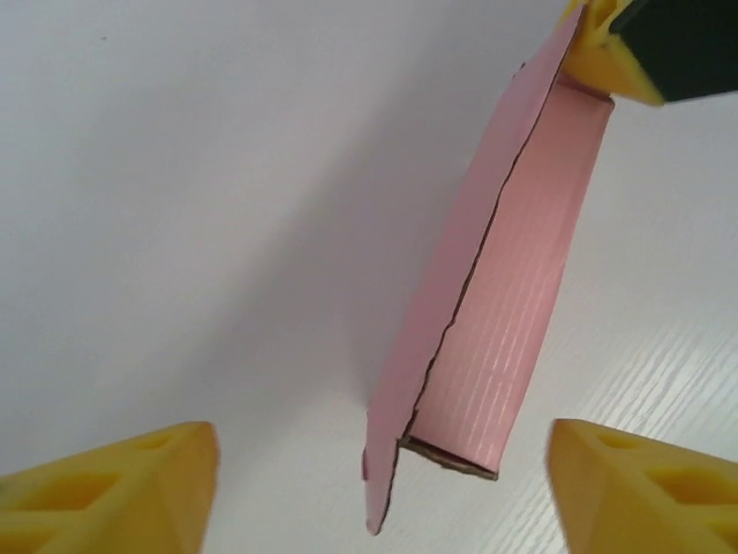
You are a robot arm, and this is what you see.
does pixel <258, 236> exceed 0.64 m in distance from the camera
no
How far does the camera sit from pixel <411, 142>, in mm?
286 mm
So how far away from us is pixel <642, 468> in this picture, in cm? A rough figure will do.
7 cm
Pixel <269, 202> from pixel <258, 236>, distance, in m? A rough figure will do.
0.02 m
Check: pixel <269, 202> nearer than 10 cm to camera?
no
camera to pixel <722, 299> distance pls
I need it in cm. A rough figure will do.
26 cm
